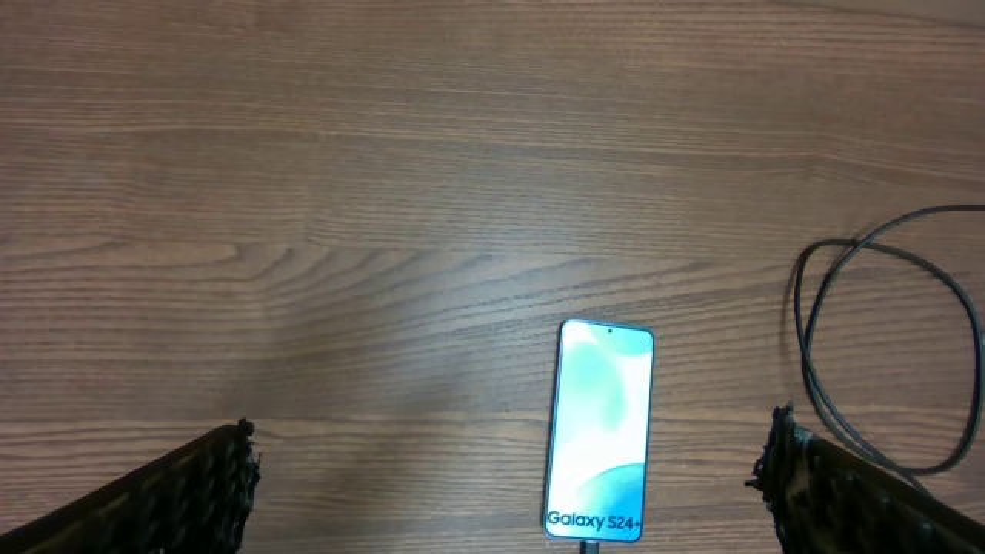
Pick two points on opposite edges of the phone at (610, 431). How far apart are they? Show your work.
True size ≈ 7.4 cm
Edges: (552, 427), (648, 434)
Apparent size = sqrt((648 - 552)^2 + (434 - 427)^2) = 96 px
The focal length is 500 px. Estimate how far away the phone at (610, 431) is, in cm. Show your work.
Distance from the camera = focal length * true size / apparent size = 500 * 7.4 / 96 = 38.5 cm
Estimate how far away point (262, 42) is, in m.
0.388
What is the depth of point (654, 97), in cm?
43.6
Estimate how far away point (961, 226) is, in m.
0.465
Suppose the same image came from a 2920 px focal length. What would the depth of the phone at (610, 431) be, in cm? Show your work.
Distance from the camera = focal length * true size / apparent size = 2920 * 7.4 / 96 = 225.1 cm
